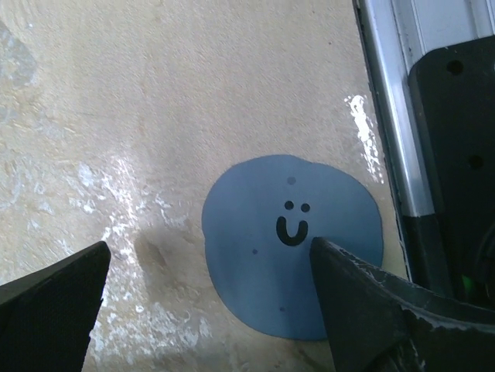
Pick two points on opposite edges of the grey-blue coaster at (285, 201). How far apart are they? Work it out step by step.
Actual size ≈ 8.4 cm
Opposite edges: (231, 311), (338, 169)
Apparent size = √((338 - 231)² + (311 - 169)²) = 178 px
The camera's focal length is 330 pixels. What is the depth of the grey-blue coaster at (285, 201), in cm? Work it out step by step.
Depth = focal length · actual size / apparent size = 330 · 8.4 / 178 = 15.6 cm
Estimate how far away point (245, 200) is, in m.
0.158
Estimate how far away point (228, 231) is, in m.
0.159
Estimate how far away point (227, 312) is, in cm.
16.0
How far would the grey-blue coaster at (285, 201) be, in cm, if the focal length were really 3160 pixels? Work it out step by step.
Depth = focal length · actual size / apparent size = 3160 · 8.4 / 178 = 149.1 cm
